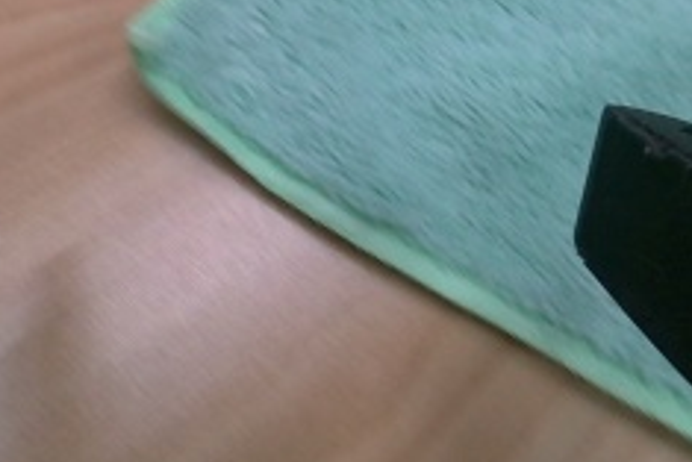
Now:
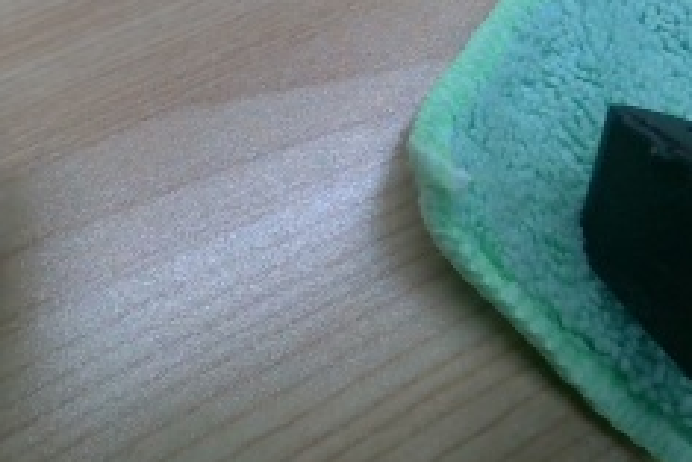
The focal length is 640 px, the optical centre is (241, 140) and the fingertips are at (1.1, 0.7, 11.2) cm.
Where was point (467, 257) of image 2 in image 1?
[172, 99]
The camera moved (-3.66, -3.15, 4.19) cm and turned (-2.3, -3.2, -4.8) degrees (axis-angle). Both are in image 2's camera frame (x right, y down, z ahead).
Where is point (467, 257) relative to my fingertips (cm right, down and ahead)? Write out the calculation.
Same point in image 1: (172, 99)
Lens distortion: small
With the camera's turn undone = (172, 99) rotated by (2.3, 3.2, 4.8) degrees = (213, 69)
Parallax in x = 213 - 467 = -254 px
Pixels from centre = 213 - 241 = -28 px
Depth = (focal length * move right - pixels from centre * move ahead) / parallax = (640 * (-3.66) - (-28) * 4.19) / (-254) = (-2342.4 - (-117.32)) / (-254) = -2225.08 / (-254) = 8.8 cm
Right of the camera = (x - centre x) * depth / focal length = (467 - 241) * 8.8 / 640 = 3.1 cm
Down from the camera = (y - centre y) * depth / focal length = (257 - 140) * 8.8 / 640 = 1.6 cm
Offset = (right, down, depth) - fingertips = (3.1, 1.6, 8.8) - (1.1, 0.7, 11.2) = (2.0, 0.9, -2.4) cm
Between the fingers? maybe
